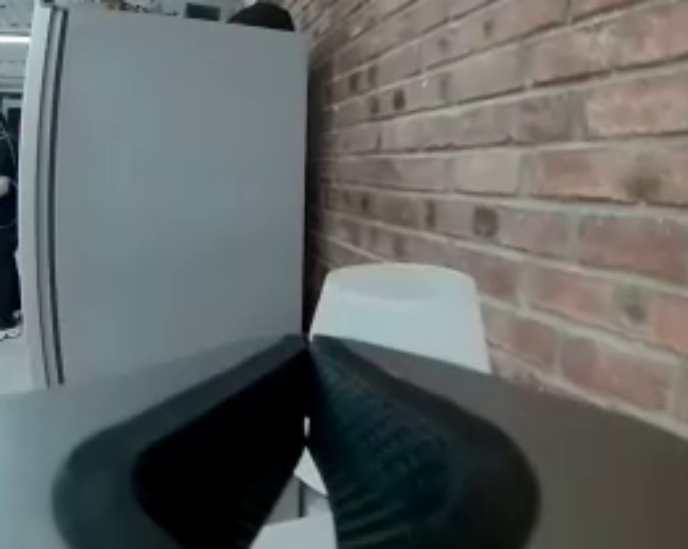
Less than 140mm from the camera: is that where the shade at (403,319) is? Answer yes or no.
no
Estimate the distance that separates the surface at (321,95) and the shade at (403,319). Reply in plain English.
It comes to 693mm.
the surface at (45,235) or the surface at (321,95) nearer to camera
Reply in plain English.
The nearer one is the surface at (45,235).
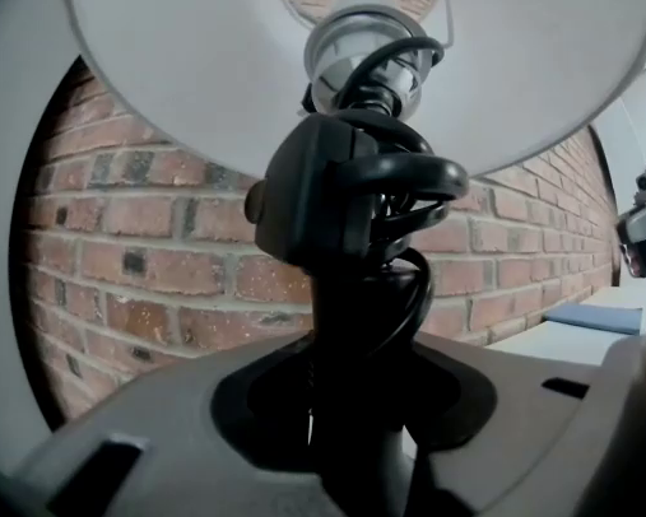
Less than 400mm from the camera: is that where the surface at (470,294) is? Answer yes or no.
yes
Estimate the distance that separates the surface at (442,236) and the surface at (461,245). Reply in plain English.
It comes to 37mm.
the surface at (433,262) or the surface at (201,189) nearer to camera
Reply in plain English.
The nearer one is the surface at (201,189).
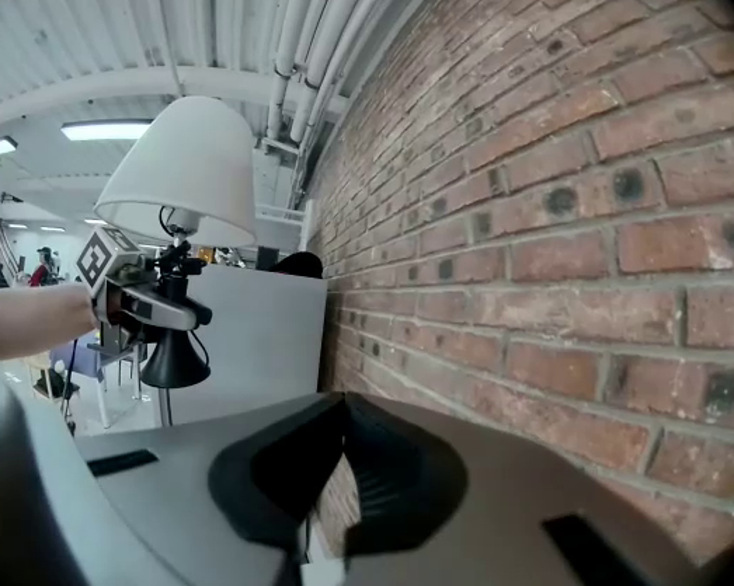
Less than 2000mm from the camera: is that where the surface at (299,136) is? Answer yes or no.
yes
Estimate the distance that separates the lamp at (178,168) and the surface at (299,136). Reply in plain English.
It comes to 1404mm.
the surface at (327,217) or the lamp at (178,168) nearer to camera
Reply in plain English.
The nearer one is the lamp at (178,168).
